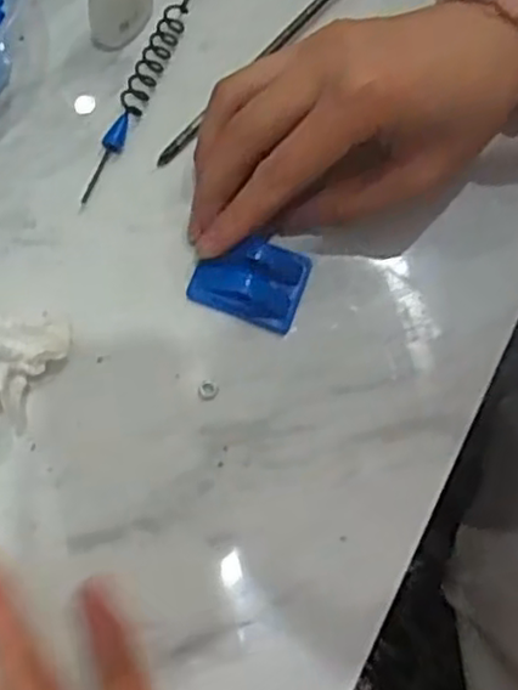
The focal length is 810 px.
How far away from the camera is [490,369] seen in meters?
0.333

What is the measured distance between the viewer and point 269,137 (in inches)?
11.85

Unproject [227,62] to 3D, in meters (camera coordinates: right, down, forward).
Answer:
(-0.014, -0.127, 0.357)

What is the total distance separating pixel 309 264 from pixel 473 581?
184 mm

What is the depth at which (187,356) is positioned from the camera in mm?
325

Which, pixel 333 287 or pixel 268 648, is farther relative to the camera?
pixel 333 287

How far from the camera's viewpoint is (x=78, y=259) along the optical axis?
330 mm

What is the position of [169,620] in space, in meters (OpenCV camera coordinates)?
(-0.033, 0.099, 0.297)

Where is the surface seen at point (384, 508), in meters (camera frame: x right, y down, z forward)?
(0.046, 0.061, 0.317)

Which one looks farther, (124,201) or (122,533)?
(124,201)

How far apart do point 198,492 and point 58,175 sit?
0.485 ft

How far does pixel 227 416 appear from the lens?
0.319 meters

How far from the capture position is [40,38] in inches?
14.03

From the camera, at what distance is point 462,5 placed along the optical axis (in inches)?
12.57

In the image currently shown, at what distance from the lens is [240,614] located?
30.1cm

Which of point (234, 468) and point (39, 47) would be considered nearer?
point (234, 468)

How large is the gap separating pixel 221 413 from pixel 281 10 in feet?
0.612

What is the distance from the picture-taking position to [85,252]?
13.04 inches

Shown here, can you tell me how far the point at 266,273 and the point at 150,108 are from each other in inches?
3.64

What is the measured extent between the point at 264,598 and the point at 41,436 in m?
0.103

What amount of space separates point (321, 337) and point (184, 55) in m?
0.142
